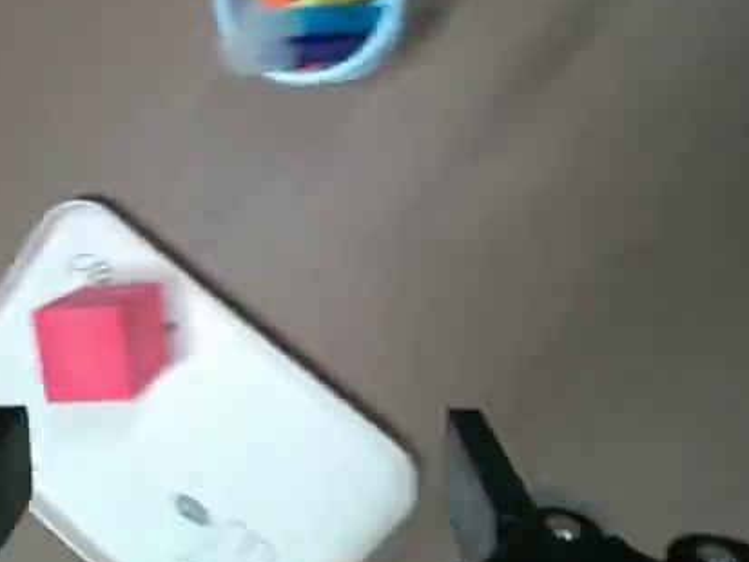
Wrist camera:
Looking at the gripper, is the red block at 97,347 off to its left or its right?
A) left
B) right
A
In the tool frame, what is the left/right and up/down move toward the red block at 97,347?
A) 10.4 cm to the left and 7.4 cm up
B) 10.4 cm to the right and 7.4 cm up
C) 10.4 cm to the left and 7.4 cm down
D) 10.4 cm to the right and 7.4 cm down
C
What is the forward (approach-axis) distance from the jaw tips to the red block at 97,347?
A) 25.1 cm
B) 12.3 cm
A
